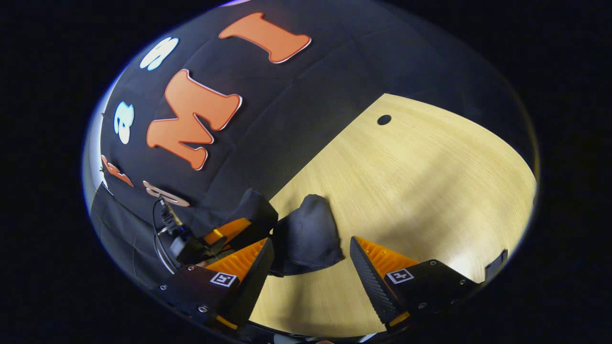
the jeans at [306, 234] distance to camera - 14 in
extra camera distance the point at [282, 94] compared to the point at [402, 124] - 3 in
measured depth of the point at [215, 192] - 25 in
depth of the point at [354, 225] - 13 in
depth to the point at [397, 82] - 19 in
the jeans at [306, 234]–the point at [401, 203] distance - 9 in
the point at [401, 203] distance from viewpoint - 11 in
